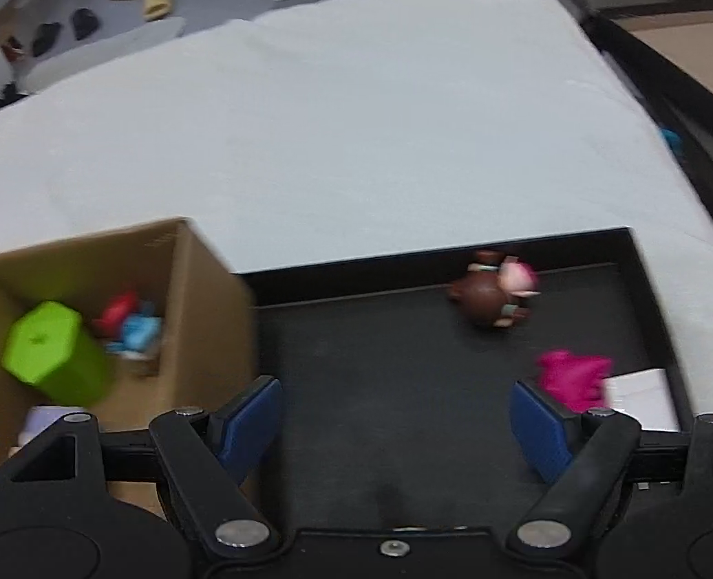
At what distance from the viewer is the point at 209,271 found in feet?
0.770

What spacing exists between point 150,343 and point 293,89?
0.273 meters

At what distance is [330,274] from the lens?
0.288 m

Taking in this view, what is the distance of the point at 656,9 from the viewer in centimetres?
44.9

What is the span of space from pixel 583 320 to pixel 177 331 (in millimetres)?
214

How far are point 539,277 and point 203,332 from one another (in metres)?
0.191

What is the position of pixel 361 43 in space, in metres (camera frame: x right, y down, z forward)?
(0.002, -0.238, 0.459)

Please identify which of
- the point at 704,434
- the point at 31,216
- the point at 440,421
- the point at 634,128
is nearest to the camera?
the point at 704,434

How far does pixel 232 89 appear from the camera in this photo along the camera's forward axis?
1.490 ft

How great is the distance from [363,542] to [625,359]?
24.7 centimetres

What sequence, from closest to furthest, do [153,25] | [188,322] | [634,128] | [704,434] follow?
[704,434], [188,322], [634,128], [153,25]

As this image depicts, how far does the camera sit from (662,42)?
445 mm

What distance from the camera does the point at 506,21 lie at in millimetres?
443

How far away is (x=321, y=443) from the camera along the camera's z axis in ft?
0.862

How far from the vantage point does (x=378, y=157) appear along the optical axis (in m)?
0.370

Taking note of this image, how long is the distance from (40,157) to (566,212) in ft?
1.677

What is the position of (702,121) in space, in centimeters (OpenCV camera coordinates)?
(30.2, -14.6, 36.0)

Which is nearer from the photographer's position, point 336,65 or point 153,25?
point 336,65

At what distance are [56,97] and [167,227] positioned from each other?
1.533ft

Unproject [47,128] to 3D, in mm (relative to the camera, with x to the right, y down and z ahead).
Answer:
(-361, -180, 496)

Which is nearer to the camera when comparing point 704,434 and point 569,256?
point 704,434

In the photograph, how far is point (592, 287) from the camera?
282mm

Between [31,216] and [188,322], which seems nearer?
[188,322]
